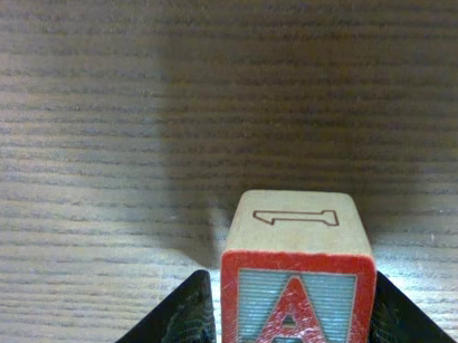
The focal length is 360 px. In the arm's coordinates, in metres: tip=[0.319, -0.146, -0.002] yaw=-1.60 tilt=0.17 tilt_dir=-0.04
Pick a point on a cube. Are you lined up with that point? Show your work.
Cube: pixel (297, 302)
Going straight down, the gripper lands at: (279, 292)
Gap right in the picture: about 0.004 m
Gap up in the picture: about 0.013 m (measured parallel to the ground, though from here the point appears below the landing spot)
Picture right, in the arm's axes = (cos(yaw), sin(yaw)) = (cos(-1.60), sin(-1.60)) = (-0.029, -1.000)
Picture up, in the arm's axes = (-sin(yaw), cos(yaw)) = (1.000, -0.029)
Move = gap right * picture right + gap up * picture up = 0.004 * (-0.029, -1.000) + 0.013 * (1.000, -0.029) = (0.013, -0.004) m
Target = tip + move = (0.319, -0.146) + (0.013, -0.004) = (0.332, -0.150) m
Distance to move = sqrt(0.013^2 + (-0.004)^2) = 0.014 m
Lined up (within 0.02 m)? 0.014 < 0.02, so yes
